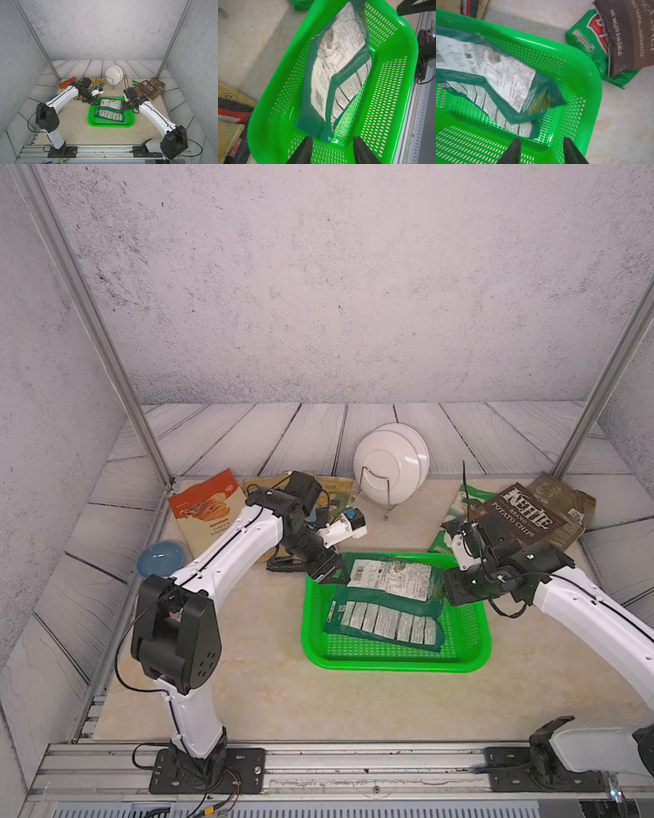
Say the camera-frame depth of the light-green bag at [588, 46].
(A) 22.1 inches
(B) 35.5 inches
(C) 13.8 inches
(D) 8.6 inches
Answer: D
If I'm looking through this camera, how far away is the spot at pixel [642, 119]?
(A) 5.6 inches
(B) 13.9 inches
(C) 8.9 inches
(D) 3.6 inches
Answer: C
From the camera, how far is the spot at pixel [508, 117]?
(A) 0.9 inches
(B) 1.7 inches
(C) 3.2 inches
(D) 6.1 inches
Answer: D
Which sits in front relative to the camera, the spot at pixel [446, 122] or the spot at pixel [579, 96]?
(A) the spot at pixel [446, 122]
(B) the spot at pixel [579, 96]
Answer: B
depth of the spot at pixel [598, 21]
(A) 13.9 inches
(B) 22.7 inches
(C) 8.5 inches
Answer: C
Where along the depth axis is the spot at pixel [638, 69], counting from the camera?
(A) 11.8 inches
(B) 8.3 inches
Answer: B
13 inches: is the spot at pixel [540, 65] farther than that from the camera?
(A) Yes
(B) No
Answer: B
